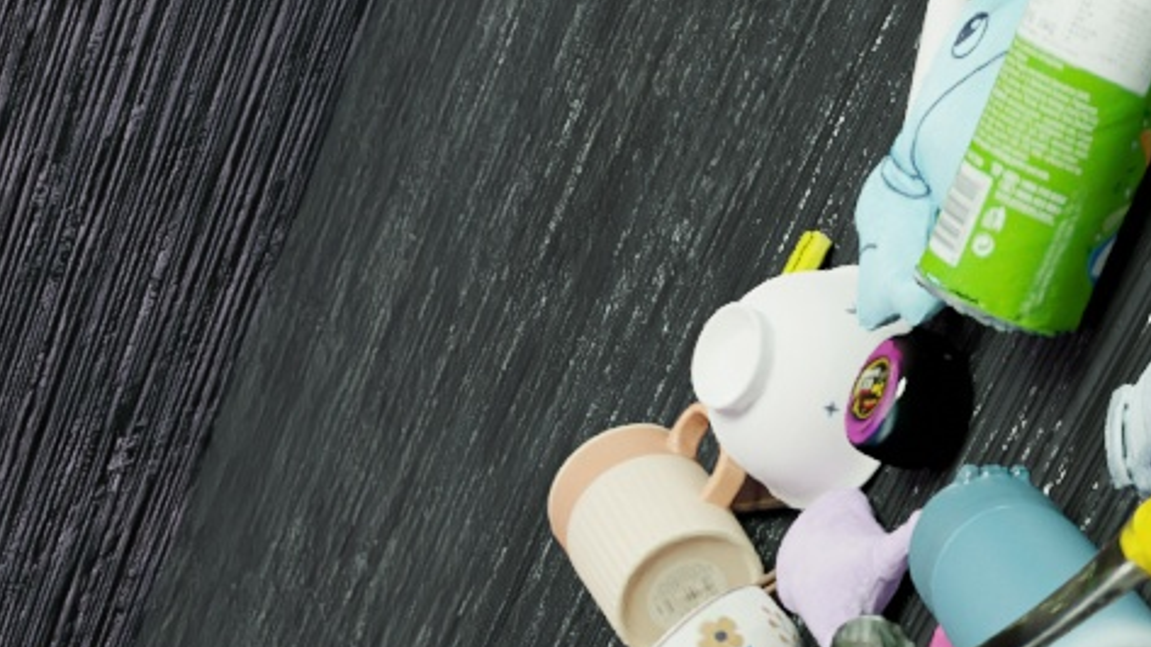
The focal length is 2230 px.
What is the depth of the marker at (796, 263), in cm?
111.9
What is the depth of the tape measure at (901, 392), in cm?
96.0
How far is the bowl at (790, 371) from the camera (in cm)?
103.2
